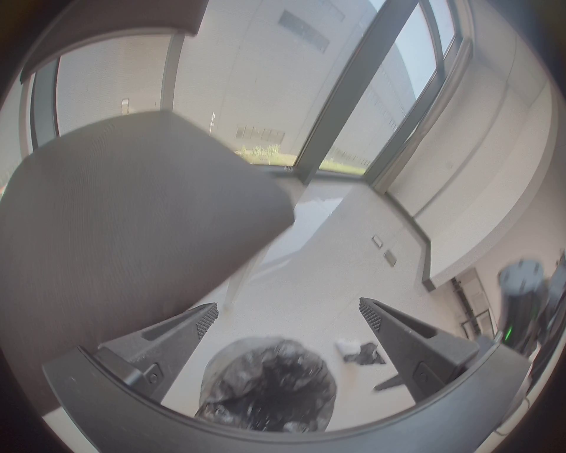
(1) For this image, is the spot at x=314, y=168 less than 260 cm away from the camera?
Solution: yes
(2) For this image, is the spot at x=259, y=305 less than 20 cm away from the camera?
Solution: no
(3) For this image, is the spot at x=266, y=122 less than 53 cm away from the camera?
Solution: no
(4) For this image, is the spot at x=188, y=126 less than 8 cm away from the camera?
Solution: no
(5) For this image, is the spot at x=160, y=228 less than 20 cm away from the camera?
Solution: yes
(6) For this image, is the spot at x=269, y=212 less than 25 cm away from the camera?
Solution: yes
(7) So how far away from us is the spot at x=220, y=240 in this picture? Tell me briefly.
Solution: The camera sees the spot at x=220, y=240 at a depth of 9.7 cm.
